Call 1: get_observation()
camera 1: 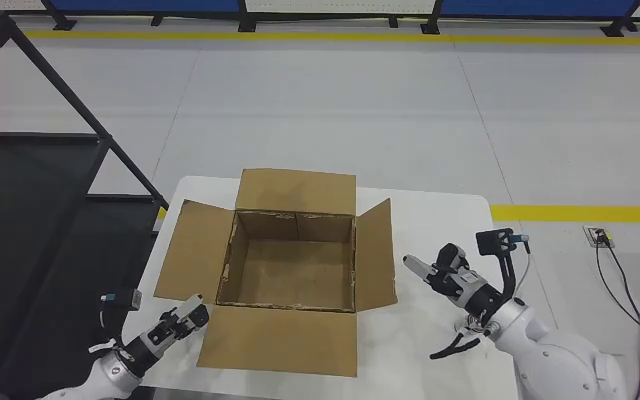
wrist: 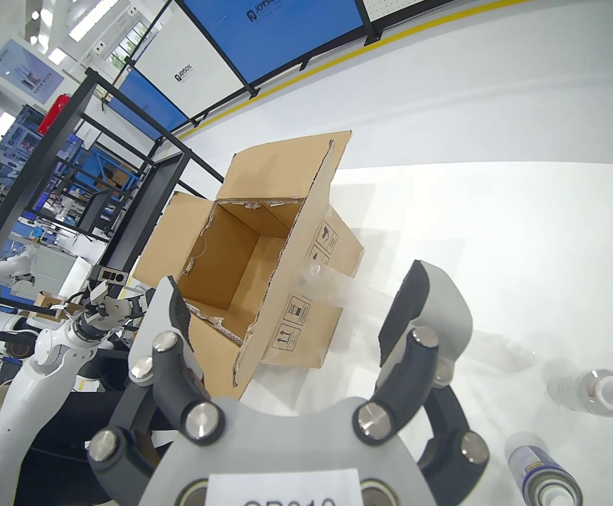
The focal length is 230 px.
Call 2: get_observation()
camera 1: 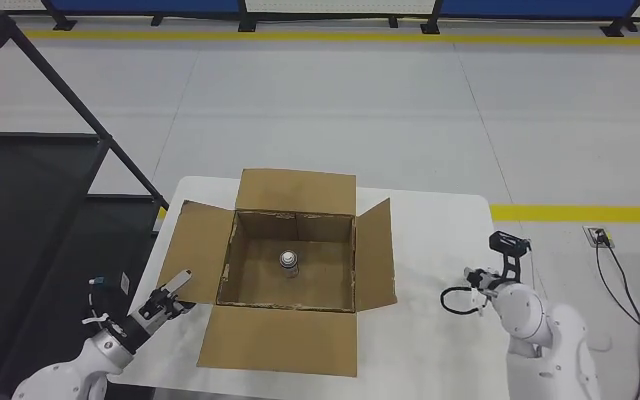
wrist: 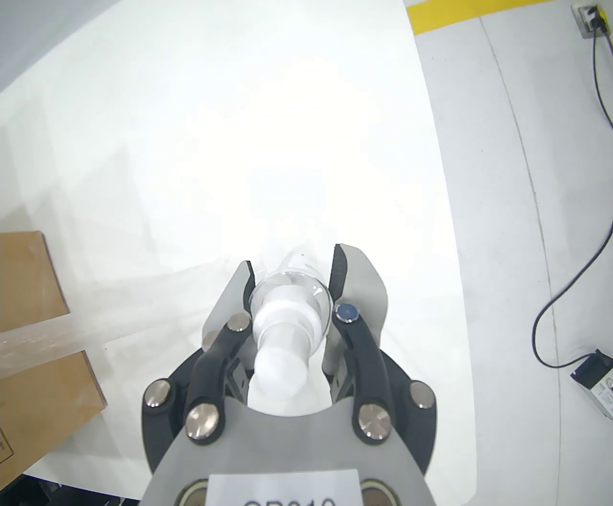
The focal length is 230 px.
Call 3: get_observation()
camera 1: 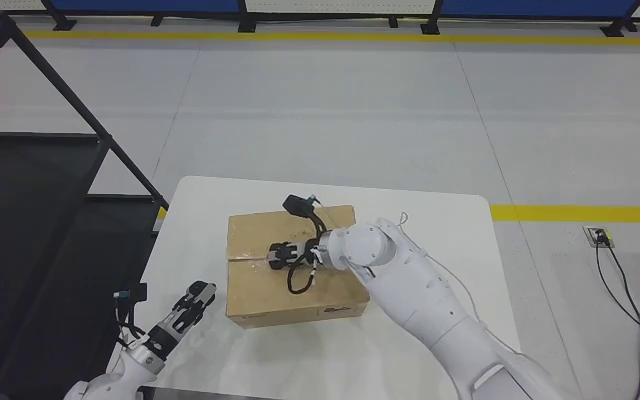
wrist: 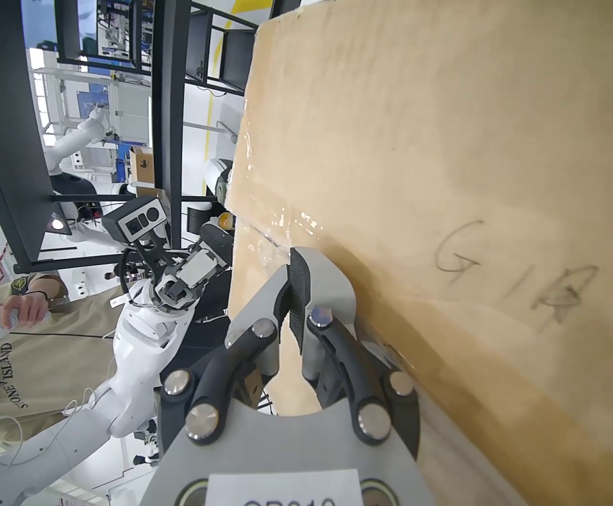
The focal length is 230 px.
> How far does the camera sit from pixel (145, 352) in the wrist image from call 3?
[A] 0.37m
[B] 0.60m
[A]
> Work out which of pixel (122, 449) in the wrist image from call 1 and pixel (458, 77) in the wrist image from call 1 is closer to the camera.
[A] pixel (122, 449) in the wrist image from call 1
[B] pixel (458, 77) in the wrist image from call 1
[A]
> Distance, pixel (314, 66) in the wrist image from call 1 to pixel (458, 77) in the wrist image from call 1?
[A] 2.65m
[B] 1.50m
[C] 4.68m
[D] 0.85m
[B]
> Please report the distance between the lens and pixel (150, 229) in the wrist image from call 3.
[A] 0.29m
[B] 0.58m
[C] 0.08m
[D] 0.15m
[A]
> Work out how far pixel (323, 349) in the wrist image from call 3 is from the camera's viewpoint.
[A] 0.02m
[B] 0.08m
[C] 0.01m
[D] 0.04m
[B]
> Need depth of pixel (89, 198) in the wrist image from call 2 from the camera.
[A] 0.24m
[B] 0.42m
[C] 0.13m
[A]
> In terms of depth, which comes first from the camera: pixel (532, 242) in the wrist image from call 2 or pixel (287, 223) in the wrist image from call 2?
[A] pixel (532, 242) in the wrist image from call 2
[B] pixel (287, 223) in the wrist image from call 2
[B]
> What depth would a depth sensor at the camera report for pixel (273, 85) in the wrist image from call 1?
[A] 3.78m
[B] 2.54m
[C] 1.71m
[B]
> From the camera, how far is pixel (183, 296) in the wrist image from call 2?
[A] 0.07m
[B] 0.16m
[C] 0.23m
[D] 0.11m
[C]
